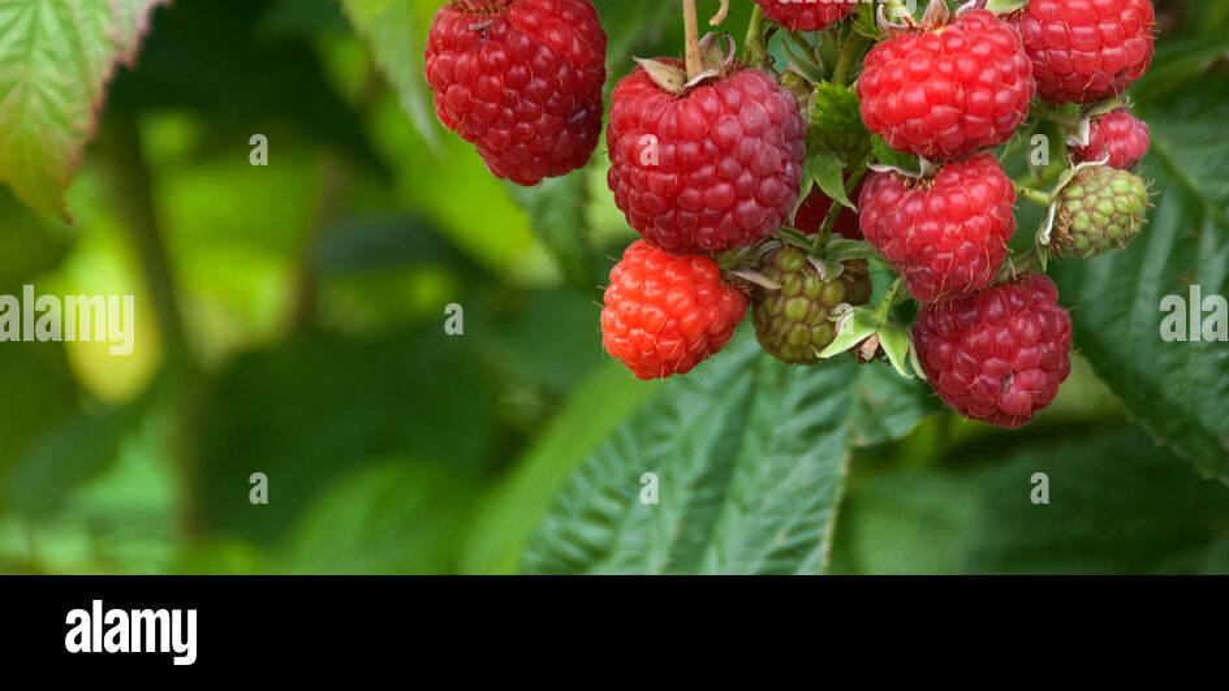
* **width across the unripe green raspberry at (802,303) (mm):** 13
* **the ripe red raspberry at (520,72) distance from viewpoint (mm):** 263
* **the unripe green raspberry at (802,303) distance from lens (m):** 0.26
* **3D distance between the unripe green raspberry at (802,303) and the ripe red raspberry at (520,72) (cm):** 4
